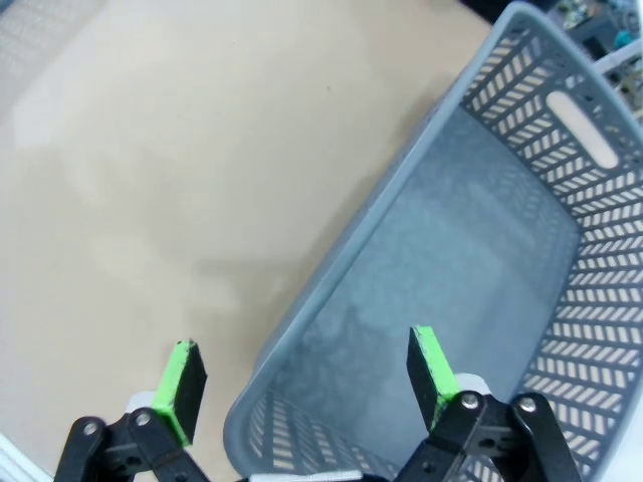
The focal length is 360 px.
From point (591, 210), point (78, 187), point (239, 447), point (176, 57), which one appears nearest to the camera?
point (239, 447)

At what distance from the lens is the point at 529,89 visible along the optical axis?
229 millimetres

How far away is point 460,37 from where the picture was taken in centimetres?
31.0

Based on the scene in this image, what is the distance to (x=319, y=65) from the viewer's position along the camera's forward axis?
27.5cm

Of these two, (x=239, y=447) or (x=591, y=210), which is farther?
(x=591, y=210)

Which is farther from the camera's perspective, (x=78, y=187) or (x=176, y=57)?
(x=176, y=57)

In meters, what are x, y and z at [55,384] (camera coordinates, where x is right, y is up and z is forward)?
(-0.199, -0.101, 0.209)

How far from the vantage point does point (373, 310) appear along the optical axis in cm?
25.6

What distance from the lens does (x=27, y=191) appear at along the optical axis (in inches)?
8.64

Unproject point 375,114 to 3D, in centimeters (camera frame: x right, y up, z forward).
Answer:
(4.3, 10.8, 27.9)

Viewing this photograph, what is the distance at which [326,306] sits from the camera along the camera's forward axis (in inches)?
9.86

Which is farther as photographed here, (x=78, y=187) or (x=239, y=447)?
(x=78, y=187)

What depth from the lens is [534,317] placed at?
0.284 meters

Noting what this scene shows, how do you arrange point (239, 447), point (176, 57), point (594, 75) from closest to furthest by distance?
point (239, 447) < point (594, 75) < point (176, 57)

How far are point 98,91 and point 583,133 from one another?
45.3cm

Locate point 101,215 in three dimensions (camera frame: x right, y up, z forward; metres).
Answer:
(-0.159, 0.025, 0.231)

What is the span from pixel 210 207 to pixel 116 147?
0.298 feet

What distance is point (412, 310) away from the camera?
26.2 centimetres

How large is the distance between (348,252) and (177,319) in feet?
0.512

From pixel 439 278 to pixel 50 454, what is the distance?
34.4cm

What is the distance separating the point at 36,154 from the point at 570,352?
1.514 ft

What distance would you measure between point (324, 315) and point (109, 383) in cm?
16.4

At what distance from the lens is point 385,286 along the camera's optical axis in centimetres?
26.0
